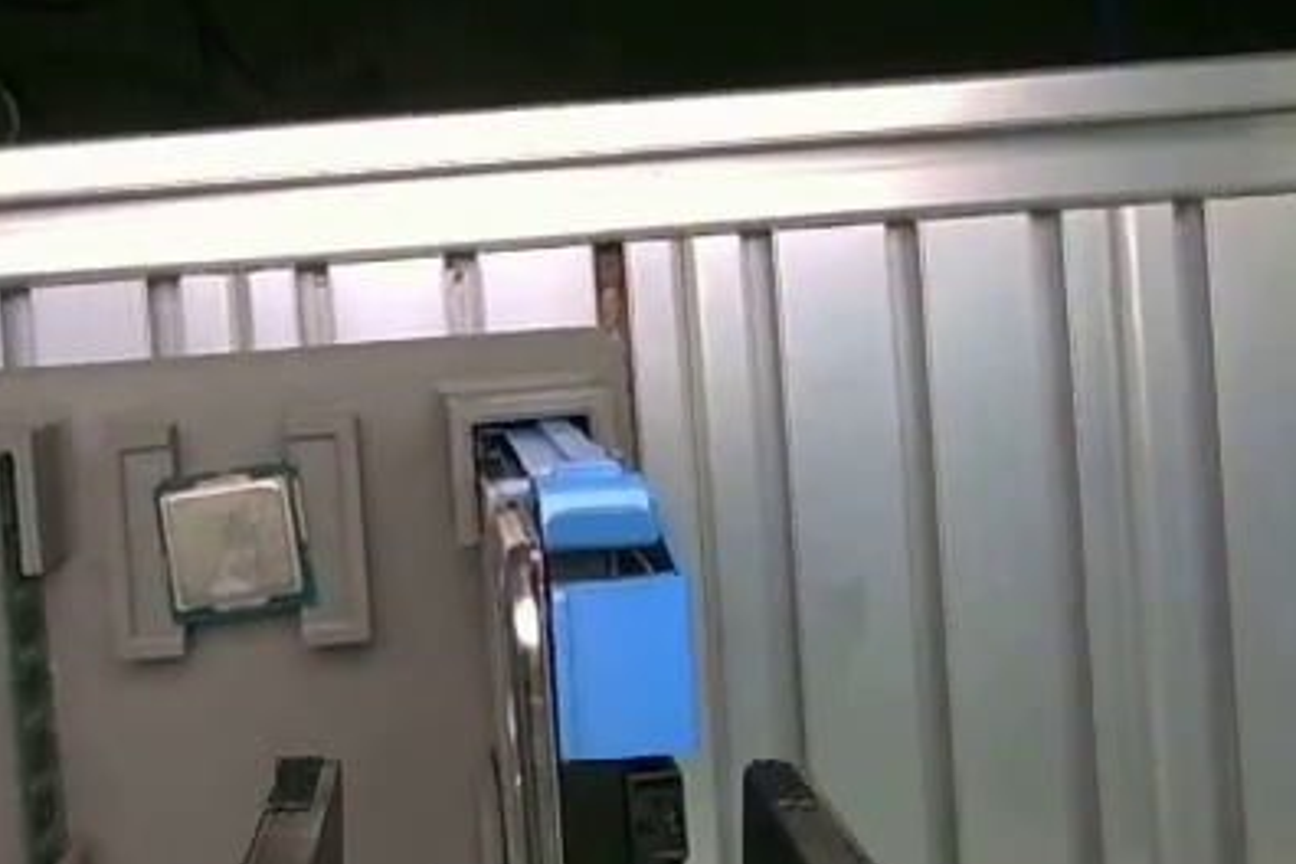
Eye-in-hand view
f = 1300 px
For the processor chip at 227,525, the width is 35mm.
